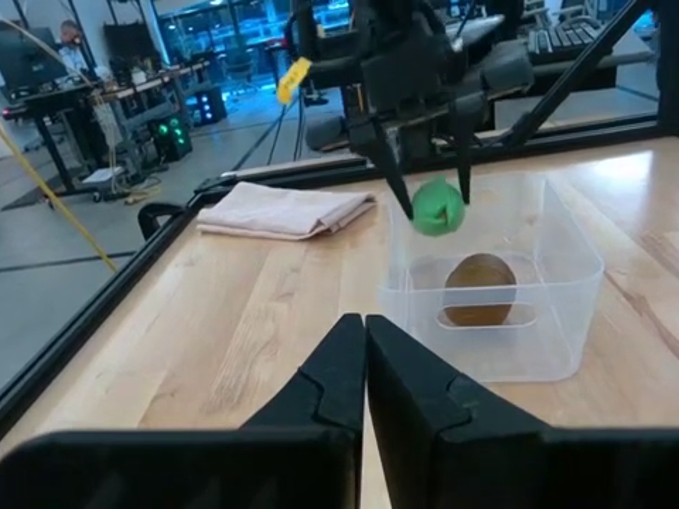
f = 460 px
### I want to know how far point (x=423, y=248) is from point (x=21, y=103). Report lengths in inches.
164.3

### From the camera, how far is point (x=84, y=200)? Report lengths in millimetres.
4095

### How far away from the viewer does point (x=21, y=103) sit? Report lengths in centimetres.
351.1

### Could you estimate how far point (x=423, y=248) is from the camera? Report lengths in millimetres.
464

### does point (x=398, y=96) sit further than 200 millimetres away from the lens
yes

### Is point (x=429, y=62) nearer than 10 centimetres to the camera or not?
no

